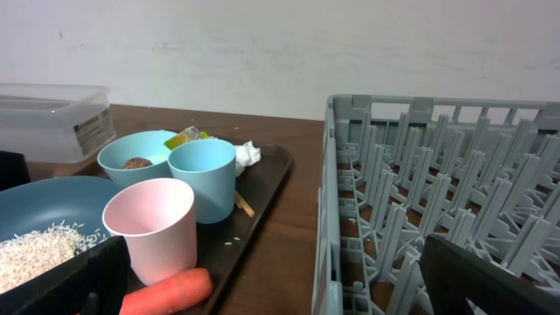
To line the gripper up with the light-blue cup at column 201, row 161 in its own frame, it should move 9.6 centimeters to the left and 8.3 centimeters down.
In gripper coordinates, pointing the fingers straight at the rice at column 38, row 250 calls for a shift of 25.9 centimeters to the left and 14.8 centimeters down.
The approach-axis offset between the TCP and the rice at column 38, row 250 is 16.0 centimeters.
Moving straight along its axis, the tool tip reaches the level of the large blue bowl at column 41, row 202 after 22.0 centimeters.
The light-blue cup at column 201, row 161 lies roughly 27.9 centimeters from the fingertips.
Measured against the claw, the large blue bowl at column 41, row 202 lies left.
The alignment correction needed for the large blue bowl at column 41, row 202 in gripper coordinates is 29.5 centimeters to the left and 12.7 centimeters down.
